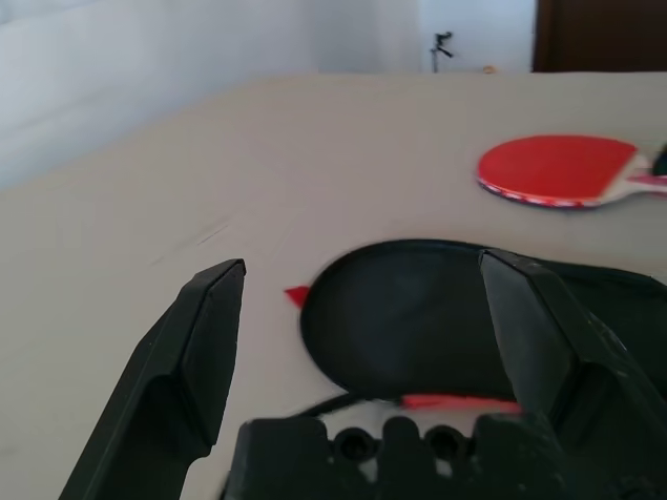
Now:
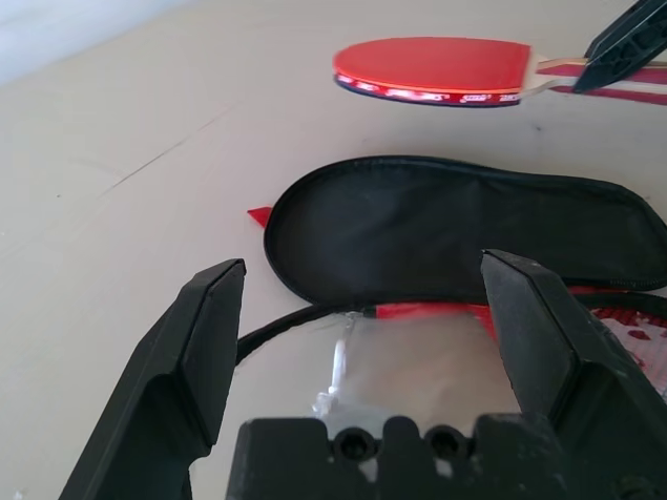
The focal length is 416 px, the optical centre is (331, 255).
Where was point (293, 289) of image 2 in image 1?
[326, 374]
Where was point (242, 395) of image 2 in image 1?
hidden
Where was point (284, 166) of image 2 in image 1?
[321, 245]
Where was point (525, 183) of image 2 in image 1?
[557, 273]
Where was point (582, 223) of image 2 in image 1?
[616, 318]
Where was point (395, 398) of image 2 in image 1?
hidden
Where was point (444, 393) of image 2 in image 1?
hidden
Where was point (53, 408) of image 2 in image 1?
hidden
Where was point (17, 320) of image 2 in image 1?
[71, 389]
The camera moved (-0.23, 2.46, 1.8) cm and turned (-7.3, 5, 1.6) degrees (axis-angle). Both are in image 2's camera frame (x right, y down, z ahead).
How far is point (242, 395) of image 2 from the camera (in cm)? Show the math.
Match in image 1: hidden, so can't triangulate
Depth ~ 24.1 cm
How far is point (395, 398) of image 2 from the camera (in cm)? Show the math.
Match in image 1: hidden, so can't triangulate
Depth ~ 22.8 cm
